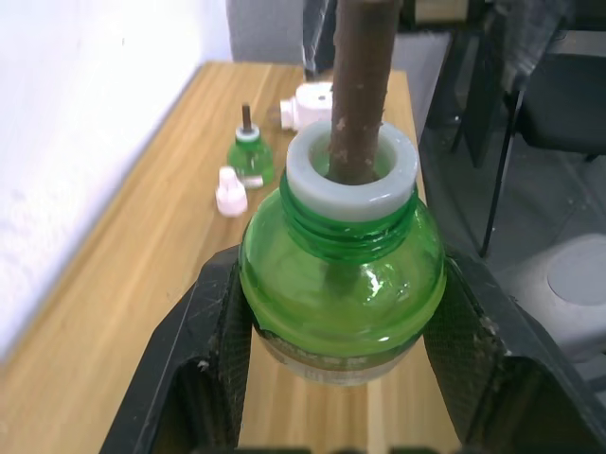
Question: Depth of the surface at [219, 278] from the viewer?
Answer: I'd say 73 mm.

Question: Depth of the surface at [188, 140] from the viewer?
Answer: I'd say 420 mm.

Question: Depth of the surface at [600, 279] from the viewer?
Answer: I'd say 265 mm.

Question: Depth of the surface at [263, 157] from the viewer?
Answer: I'd say 326 mm.

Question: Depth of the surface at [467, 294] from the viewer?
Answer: I'd say 69 mm.

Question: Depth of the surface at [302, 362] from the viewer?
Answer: I'd say 72 mm.

